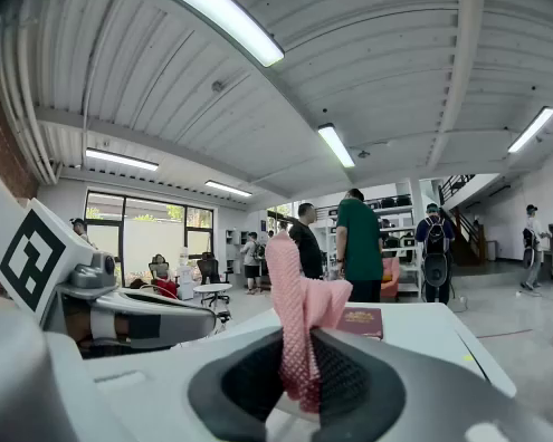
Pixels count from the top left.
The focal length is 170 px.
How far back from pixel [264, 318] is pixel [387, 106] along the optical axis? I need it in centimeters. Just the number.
125
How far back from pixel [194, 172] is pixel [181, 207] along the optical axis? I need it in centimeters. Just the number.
99
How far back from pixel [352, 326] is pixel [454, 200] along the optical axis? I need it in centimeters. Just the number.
324
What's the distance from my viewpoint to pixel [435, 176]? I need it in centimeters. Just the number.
307
